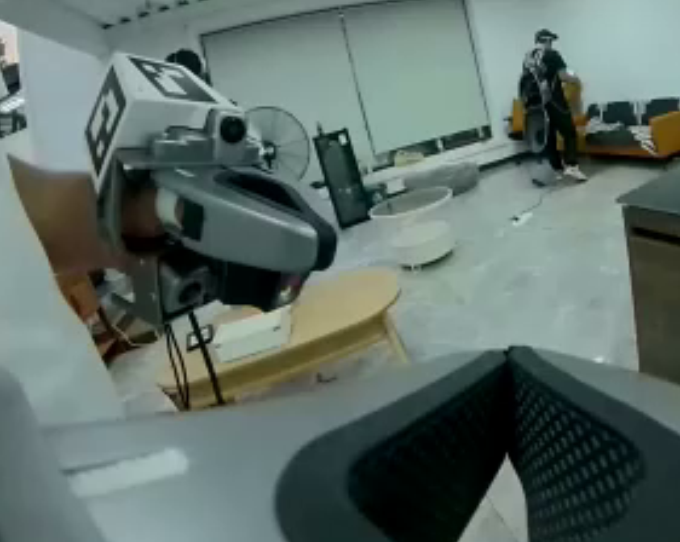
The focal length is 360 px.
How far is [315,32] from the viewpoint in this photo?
4.270 meters

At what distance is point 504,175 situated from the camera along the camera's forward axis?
4171mm

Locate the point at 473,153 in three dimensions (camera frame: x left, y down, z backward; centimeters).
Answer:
(-177.4, -162.5, -472.4)

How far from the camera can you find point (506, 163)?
469.9 cm

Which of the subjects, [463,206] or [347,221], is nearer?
[463,206]

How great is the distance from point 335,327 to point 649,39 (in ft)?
13.456

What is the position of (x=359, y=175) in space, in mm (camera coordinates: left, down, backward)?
(-179, -1054, -4149)

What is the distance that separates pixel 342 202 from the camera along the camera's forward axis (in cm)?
422.3

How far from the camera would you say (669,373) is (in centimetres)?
72.6

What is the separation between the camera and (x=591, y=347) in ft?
4.233

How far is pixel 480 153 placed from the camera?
469.6cm

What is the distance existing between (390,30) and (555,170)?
2.910 metres

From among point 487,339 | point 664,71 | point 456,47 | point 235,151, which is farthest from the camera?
point 456,47

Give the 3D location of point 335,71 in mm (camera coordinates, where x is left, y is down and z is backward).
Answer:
(220, -2497, -4457)

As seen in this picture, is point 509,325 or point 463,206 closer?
point 509,325

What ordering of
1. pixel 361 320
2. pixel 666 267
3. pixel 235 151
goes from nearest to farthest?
pixel 235 151 < pixel 666 267 < pixel 361 320

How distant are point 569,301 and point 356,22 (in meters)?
4.411

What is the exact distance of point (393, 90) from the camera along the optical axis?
457.1 cm

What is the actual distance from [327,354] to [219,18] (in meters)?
4.438

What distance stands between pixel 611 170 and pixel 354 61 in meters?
3.527

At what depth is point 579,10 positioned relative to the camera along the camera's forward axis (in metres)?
3.103

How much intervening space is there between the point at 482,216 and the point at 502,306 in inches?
59.82
